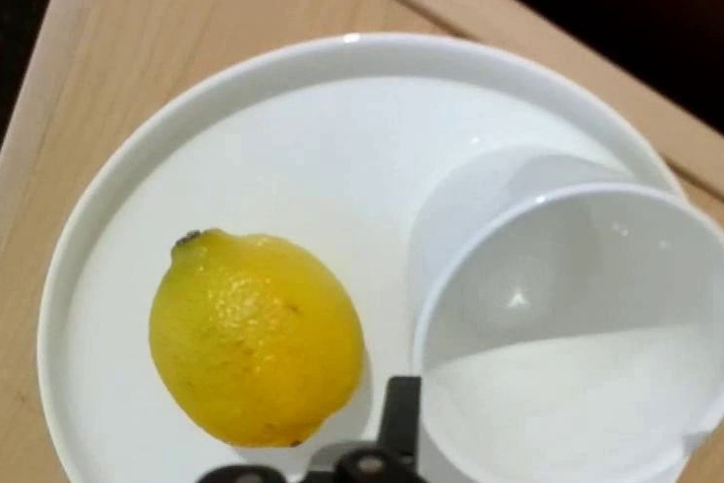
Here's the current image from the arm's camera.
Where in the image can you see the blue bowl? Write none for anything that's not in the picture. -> none
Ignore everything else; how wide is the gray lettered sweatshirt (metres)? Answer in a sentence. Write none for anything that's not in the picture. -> none
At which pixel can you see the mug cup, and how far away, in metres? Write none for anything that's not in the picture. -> (520,262), 0.260 metres
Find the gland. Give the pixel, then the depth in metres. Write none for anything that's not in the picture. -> none
